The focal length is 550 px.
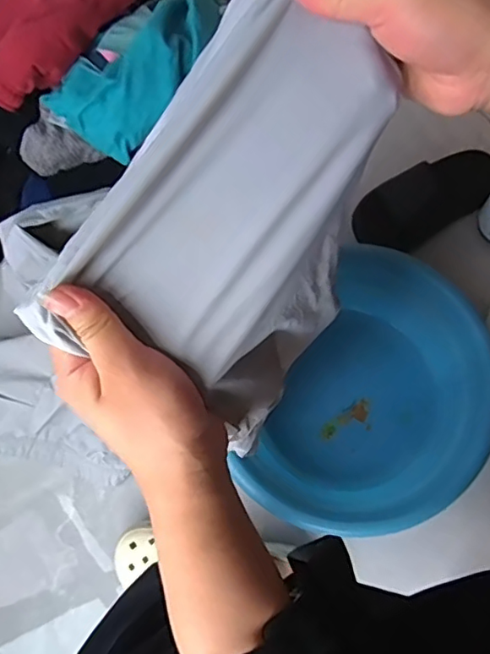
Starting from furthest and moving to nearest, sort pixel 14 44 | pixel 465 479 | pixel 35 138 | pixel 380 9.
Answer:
1. pixel 35 138
2. pixel 14 44
3. pixel 465 479
4. pixel 380 9

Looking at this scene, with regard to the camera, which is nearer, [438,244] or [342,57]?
[342,57]

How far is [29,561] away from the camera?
0.801 metres

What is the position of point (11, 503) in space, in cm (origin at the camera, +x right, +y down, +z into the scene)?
(-35.4, 26.9, 84.9)

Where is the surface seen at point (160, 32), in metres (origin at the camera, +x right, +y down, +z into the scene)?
(-0.110, -0.385, 0.757)

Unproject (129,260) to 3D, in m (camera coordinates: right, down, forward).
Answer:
(-0.057, -0.033, 0.282)

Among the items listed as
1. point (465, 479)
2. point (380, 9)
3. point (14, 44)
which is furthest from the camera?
point (14, 44)

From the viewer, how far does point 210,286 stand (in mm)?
287

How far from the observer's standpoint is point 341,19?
0.895 feet

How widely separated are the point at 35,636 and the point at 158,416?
0.683m

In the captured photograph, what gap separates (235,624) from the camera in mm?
255

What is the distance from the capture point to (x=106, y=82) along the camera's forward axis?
0.776 m

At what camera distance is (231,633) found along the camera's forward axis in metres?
0.253

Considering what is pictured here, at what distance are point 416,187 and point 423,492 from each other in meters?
0.478

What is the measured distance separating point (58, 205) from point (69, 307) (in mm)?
561

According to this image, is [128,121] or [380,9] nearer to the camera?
[380,9]

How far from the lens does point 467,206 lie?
90.8cm

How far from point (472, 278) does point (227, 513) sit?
2.417 feet

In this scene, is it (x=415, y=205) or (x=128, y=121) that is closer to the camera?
(x=128, y=121)

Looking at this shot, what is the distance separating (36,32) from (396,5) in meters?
0.662

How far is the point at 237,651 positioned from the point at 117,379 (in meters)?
0.140

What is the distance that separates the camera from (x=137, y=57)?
757 millimetres

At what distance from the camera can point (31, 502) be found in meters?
0.813
